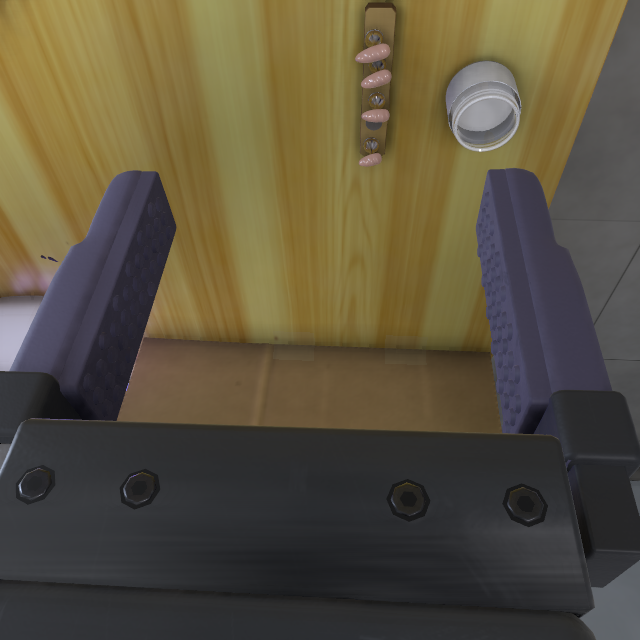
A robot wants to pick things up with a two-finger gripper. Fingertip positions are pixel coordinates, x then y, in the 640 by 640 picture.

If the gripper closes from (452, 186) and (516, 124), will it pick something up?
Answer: No

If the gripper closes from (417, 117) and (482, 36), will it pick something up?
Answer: No

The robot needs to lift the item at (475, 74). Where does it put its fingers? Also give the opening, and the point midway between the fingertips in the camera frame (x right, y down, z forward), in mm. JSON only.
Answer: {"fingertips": [[434, 114], [533, 83]], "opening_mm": 67, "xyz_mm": [111, -151, 394]}

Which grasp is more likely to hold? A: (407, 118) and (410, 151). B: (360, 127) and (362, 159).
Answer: B

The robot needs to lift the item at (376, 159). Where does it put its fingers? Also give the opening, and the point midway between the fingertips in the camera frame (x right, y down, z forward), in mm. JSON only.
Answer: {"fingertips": [[367, 167], [373, 115]], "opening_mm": 46, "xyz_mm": [37, -133, 431]}

